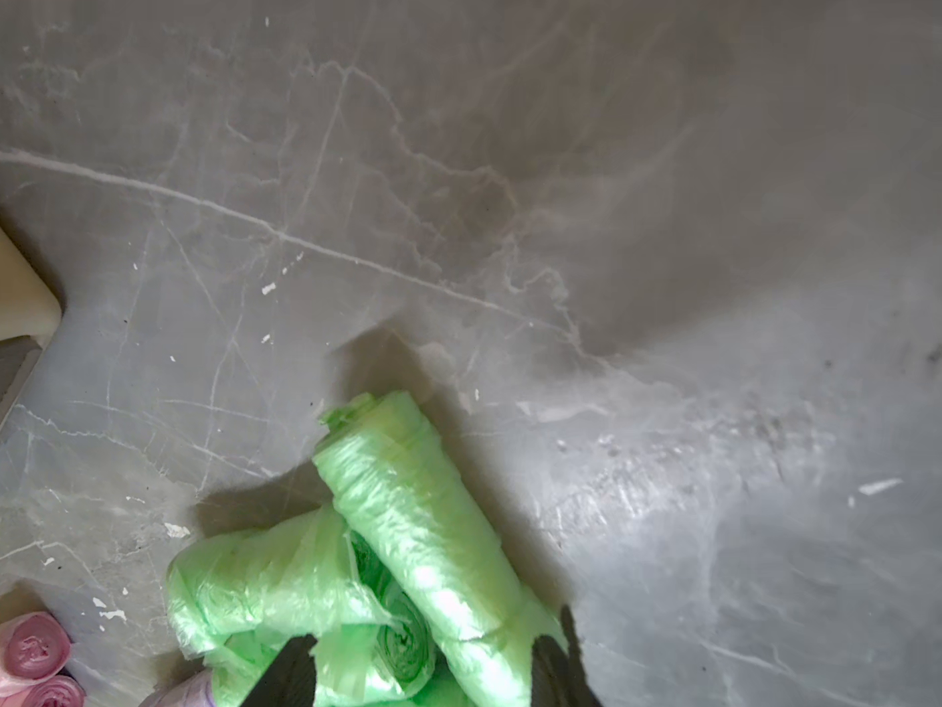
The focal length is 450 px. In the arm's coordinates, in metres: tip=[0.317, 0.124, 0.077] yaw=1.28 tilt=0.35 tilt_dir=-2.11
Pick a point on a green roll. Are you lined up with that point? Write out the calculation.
Green roll: pixel (404, 500)
Where the gripper would land: (468, 519)
Offset right in the image ≈ -0.018 m
Offset up in the image ≈ 0.007 m
Image right, in the arm's axes = (cos(yaw), sin(yaw)) = (cos(1.28), sin(1.28)) = (0.287, 0.958)
Image up, in the arm's axes = (-sin(yaw), cos(yaw)) = (-0.958, 0.287)
Move = offset right × image right + offset up × image up = -0.018 × (0.287, 0.958) + 0.007 × (-0.958, 0.287) = (-0.012, -0.015) m
Target = tip + move = (0.317, 0.124) + (-0.012, -0.015) = (0.305, 0.109) m
Length of the move = √((-0.012)² + (-0.015)²) = 0.019 m
Lined up (within 0.02 m)? 0.019 < 0.02, so yes
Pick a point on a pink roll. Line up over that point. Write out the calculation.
Pink roll: pixel (20, 654)
Where the gripper would land: (468, 519)
Offset right in the image ≈ -0.274 m
Offset up in the image ≈ -0.157 m
Image right, in the arm's axes = (cos(yaw), sin(yaw)) = (cos(1.28), sin(1.28)) = (0.287, 0.958)
Image up, in the arm's axes = (-sin(yaw), cos(yaw)) = (-0.958, 0.287)
Move = offset right × image right + offset up × image up = -0.274 × (0.287, 0.958) + (-0.157) × (-0.958, 0.287) = (0.072, -0.308) m
Target = tip + move = (0.317, 0.124) + (0.072, -0.308) = (0.389, -0.184) m
Length of the move = √(0.072² + (-0.308)²) = 0.316 m
Already lined up (within 0.02 m)? 0.316 ≥ 0.02, so no
